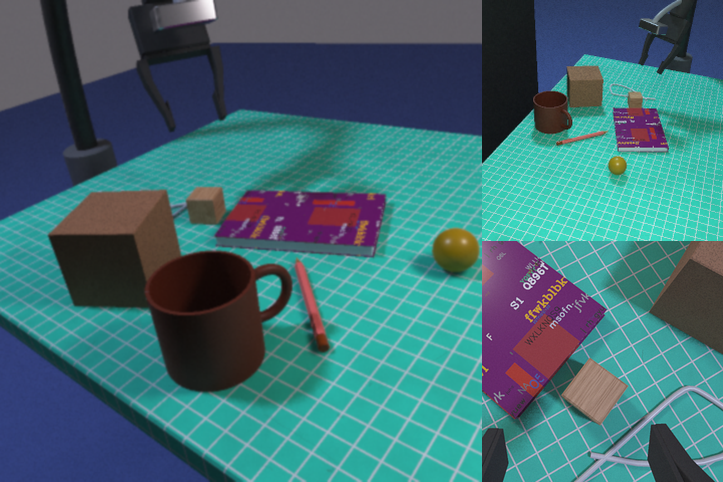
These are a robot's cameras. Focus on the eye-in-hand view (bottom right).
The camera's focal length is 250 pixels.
**Of the book at column 499, row 316 and the block at column 594, row 391, which do my fingertips lie closer to? Answer in a sentence.**
Out of the book at column 499, row 316 and the block at column 594, row 391, the TCP is closer to the block.

